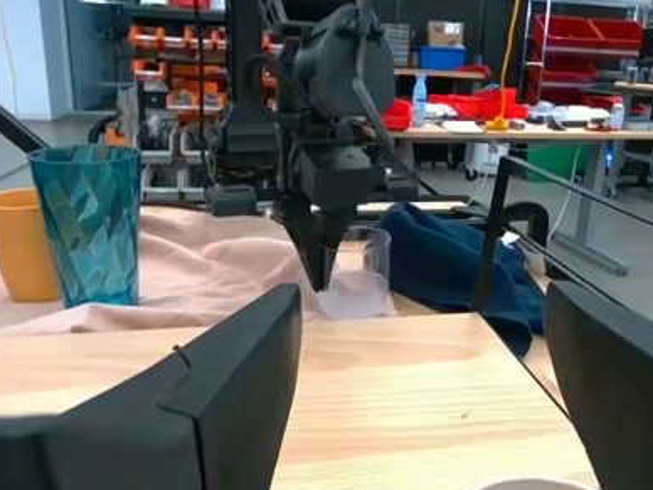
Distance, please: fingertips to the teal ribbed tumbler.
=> 41.8cm
